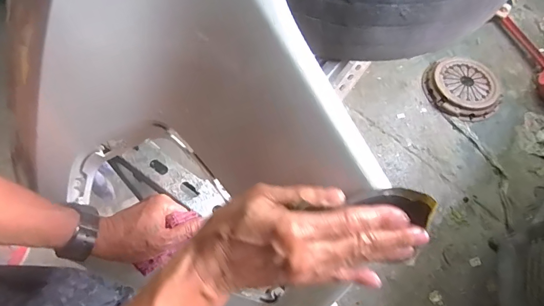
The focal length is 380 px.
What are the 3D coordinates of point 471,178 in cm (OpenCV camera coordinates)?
(66.7, 8.7, 128.3)

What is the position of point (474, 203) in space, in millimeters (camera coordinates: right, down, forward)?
(681, 170, 1289)

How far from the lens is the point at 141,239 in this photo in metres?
0.434

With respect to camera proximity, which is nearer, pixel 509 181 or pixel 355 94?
pixel 509 181

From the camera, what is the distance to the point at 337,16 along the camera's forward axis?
0.506 m

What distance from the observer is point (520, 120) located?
1437mm

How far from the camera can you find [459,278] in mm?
1170

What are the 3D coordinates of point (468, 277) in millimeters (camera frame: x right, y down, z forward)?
(594, 376, 1157)

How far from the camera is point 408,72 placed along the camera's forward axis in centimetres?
158.1

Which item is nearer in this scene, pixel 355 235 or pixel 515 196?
pixel 355 235

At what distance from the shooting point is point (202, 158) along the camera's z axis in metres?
0.381

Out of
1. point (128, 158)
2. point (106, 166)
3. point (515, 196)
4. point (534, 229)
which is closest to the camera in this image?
point (128, 158)

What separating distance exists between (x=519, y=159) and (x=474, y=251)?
419 millimetres

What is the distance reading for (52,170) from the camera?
1.309 ft

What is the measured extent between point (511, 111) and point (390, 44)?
3.783 feet

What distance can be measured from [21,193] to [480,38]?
184.8 cm

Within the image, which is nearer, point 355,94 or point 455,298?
point 455,298

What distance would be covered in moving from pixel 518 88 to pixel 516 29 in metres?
0.341

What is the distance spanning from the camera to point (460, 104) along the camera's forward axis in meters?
1.446

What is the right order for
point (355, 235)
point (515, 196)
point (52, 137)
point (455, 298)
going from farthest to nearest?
point (515, 196) > point (455, 298) > point (52, 137) > point (355, 235)

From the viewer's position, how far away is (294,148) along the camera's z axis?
34.2cm

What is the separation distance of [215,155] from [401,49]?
13.93 inches

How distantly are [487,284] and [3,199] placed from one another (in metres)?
1.238
